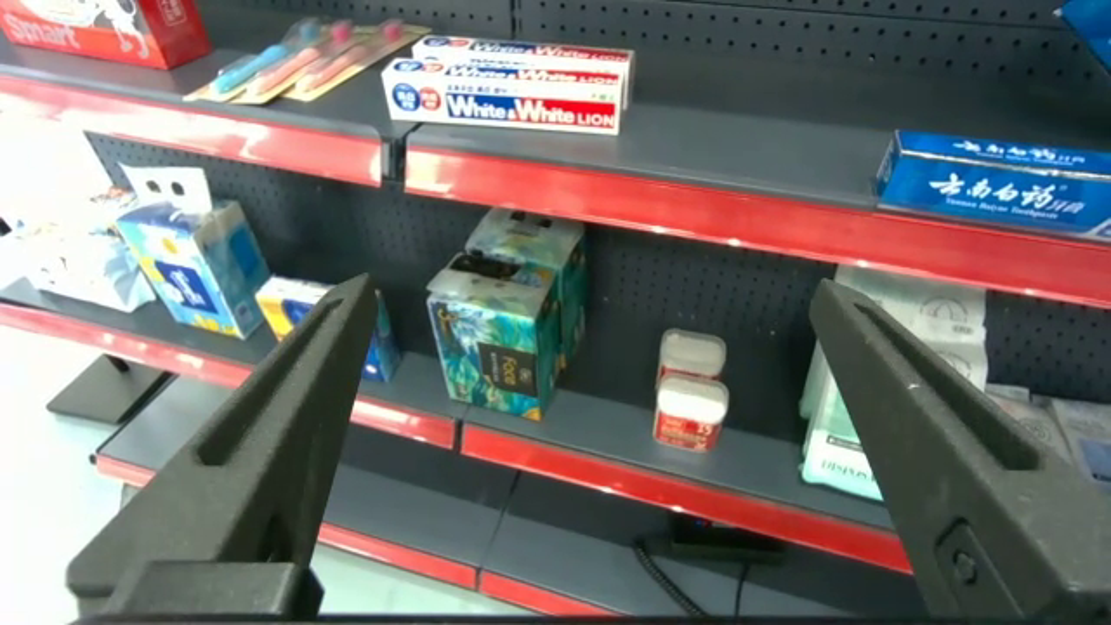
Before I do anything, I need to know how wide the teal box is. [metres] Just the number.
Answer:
0.144
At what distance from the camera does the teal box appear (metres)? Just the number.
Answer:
0.619
